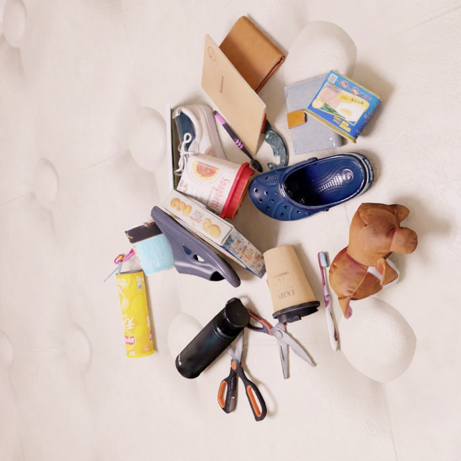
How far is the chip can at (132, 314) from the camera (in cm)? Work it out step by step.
Edge pixels: (129, 272), (141, 357)
Actual size across the line of sight ≈ 21.4 cm
Size in pixels = √((141 - 129)² + (357 - 272)²) = 86 px
Focal length ≈ 590 px
Distance = focal length · actual size / size in pixels = 590 · 21.4 / 86 = 146.8 cm
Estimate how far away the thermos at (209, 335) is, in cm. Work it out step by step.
Edge pixels: (244, 306), (180, 374)
Actual size across the line of sight ≈ 20.4 cm
Size in pixels = √((244 - 180)² + (374 - 306)²) = 93 px
Distance = focal length · actual size / size in pixels = 590 · 20.4 / 93 = 129.4 cm
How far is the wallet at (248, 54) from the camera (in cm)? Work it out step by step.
Edge pixels: (229, 31), (272, 75)
Actual size across the line of sight ≈ 12.0 cm
Size in pixels = √((272 - 229)² + (75 - 31)²) = 62 px
Distance = focal length · actual size / size in pixels = 590 · 12.0 / 62 = 114.2 cm
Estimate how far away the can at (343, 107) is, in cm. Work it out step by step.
Edge pixels: (319, 89), (368, 121)
Actual size across the line of sight ≈ 9.9 cm
Size in pixels = √((368 - 319)² + (121 - 89)²) = 59 px
Distance = focal length · actual size / size in pixels = 590 · 9.9 / 59 = 99.0 cm
